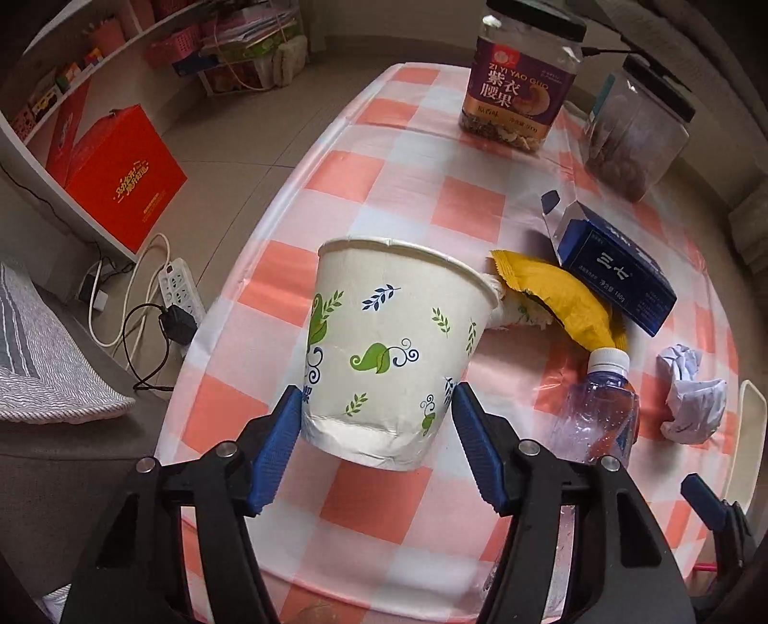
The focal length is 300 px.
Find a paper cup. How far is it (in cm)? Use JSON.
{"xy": [389, 351], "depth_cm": 10.0}
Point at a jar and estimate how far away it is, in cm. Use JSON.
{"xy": [519, 91], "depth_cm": 18.8}
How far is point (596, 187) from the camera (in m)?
0.234
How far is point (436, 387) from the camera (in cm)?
10.3
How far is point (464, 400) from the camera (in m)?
0.102
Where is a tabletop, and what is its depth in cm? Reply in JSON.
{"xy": [384, 499], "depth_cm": 15.9}
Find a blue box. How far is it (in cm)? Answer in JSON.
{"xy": [615, 274], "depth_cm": 15.9}
